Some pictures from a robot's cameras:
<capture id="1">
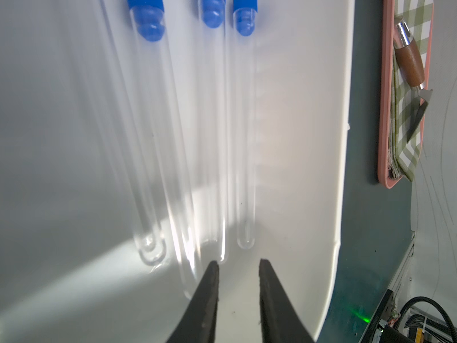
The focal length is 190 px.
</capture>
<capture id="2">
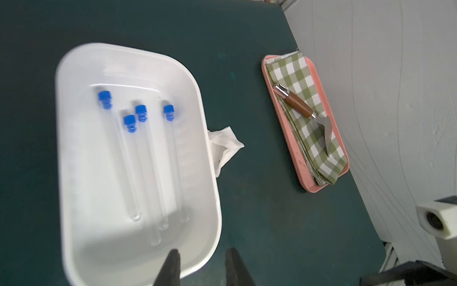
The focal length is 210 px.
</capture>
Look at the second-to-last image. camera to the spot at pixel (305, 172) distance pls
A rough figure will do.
around 112 millimetres
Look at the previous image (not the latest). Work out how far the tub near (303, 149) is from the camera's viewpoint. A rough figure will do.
around 112 millimetres
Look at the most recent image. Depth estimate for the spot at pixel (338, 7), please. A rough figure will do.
around 587 millimetres
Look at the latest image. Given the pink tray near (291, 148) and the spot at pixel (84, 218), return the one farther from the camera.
the pink tray near (291, 148)
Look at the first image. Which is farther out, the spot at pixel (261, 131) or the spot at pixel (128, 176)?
the spot at pixel (261, 131)
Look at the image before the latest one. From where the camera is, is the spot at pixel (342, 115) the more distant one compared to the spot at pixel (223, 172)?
no
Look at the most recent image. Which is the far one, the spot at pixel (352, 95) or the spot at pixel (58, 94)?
the spot at pixel (352, 95)
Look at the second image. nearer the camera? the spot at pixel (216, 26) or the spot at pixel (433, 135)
the spot at pixel (216, 26)
